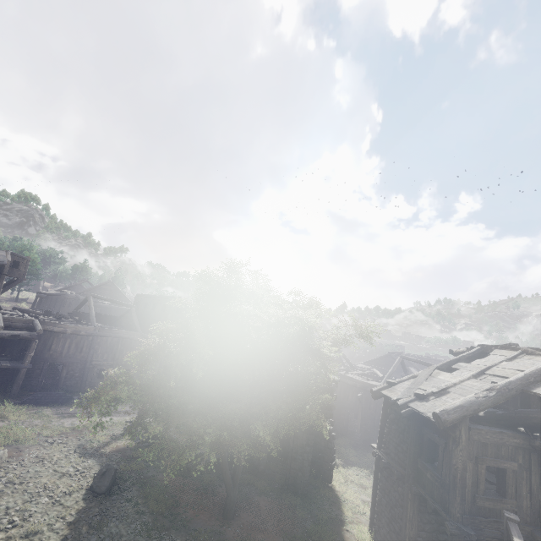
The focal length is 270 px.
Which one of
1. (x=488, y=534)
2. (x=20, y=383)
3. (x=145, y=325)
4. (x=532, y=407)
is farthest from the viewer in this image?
(x=145, y=325)

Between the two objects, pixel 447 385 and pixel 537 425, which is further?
pixel 447 385

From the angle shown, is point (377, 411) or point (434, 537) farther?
point (377, 411)

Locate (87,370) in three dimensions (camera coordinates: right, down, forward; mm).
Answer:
(-17051, 9333, 25203)

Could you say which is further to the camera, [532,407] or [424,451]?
[532,407]

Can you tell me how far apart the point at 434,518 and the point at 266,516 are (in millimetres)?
7219

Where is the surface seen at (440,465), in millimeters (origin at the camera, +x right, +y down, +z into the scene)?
(6066, 6939, 9633)

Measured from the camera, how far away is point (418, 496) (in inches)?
417

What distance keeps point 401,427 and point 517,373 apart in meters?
5.14

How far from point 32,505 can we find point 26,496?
2.05 ft

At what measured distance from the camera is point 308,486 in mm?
15320

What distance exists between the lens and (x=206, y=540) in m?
10.4

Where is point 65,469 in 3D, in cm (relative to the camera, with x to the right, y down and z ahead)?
(-966, 938, 1275)

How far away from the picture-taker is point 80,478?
12.3 metres

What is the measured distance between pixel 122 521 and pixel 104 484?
6.79 ft

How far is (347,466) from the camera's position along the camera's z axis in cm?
2114

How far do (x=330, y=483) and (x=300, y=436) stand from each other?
4611 millimetres

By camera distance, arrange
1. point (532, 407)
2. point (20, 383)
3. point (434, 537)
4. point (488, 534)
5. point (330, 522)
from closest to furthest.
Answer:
1. point (488, 534)
2. point (434, 537)
3. point (532, 407)
4. point (330, 522)
5. point (20, 383)

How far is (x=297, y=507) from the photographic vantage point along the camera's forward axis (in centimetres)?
1399

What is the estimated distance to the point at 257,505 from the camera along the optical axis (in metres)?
13.4

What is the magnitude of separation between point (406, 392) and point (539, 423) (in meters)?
4.34

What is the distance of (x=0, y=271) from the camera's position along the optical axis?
34.2m

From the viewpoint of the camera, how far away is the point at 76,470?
12789mm
